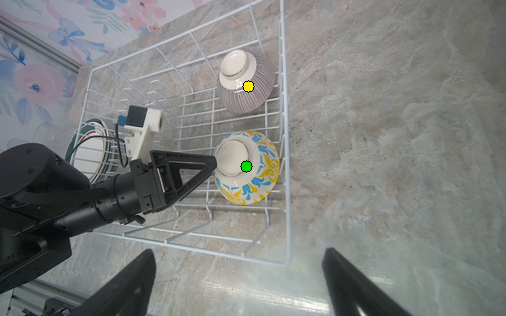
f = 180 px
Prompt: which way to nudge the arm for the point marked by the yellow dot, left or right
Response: Right

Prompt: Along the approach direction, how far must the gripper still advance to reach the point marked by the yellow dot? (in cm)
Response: 25.0 cm

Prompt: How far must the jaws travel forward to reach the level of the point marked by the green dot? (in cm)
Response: 14.6 cm

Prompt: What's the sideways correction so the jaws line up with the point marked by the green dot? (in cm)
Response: Right 1.2 cm

